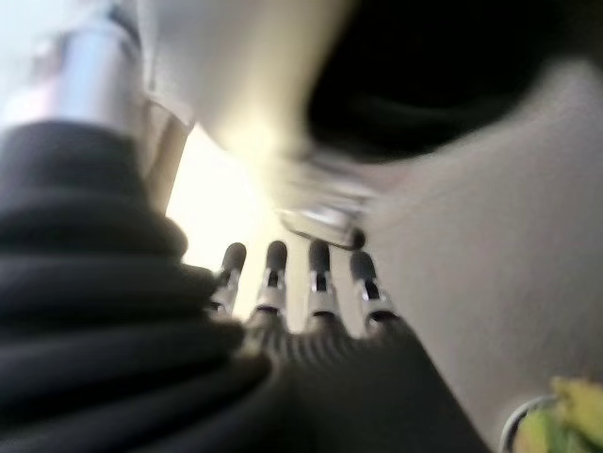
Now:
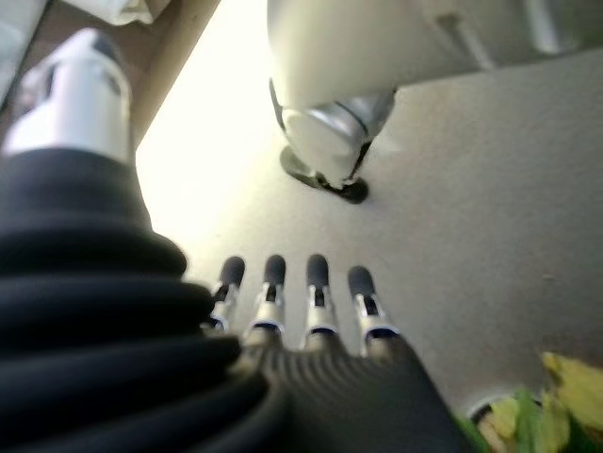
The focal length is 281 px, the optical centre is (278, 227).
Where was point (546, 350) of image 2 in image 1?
[555, 358]
